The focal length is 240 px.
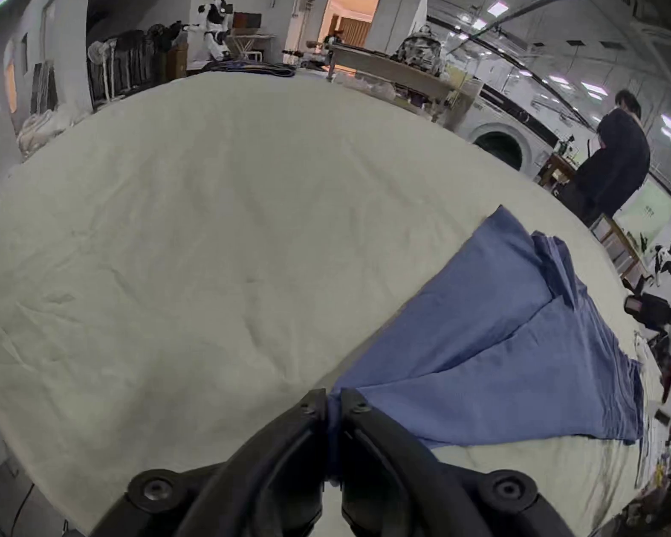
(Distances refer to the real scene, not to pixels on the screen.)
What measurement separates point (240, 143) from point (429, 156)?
1.206ft

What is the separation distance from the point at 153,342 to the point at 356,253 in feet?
0.585

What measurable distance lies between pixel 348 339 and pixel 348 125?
1.391ft

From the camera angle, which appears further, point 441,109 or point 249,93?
point 441,109

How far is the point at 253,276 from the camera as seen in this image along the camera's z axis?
17.6 centimetres

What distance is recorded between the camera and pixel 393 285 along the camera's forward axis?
21.0cm

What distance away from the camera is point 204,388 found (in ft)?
0.402

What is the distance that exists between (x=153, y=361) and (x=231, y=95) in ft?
1.804

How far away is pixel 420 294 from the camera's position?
208mm

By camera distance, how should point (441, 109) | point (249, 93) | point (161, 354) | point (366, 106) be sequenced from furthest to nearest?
point (441, 109) > point (366, 106) > point (249, 93) > point (161, 354)

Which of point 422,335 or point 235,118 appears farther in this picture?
point 235,118

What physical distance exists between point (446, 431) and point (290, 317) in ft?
0.448

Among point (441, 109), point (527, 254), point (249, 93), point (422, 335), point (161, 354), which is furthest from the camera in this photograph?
point (441, 109)

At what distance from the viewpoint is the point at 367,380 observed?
5.47 inches

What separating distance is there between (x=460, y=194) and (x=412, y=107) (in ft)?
5.306

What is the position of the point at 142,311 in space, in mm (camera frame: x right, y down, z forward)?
(-138, 29, 136)

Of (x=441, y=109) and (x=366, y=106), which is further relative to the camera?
(x=441, y=109)

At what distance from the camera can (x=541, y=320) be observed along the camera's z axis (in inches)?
8.68

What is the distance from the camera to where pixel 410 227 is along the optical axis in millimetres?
270

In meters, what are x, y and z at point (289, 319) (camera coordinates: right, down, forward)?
(-0.032, 0.036, 0.165)

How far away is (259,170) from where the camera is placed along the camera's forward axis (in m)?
0.256

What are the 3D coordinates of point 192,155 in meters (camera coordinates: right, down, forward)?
(-0.176, -0.145, 0.249)

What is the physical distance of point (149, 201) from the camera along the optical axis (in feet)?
0.625
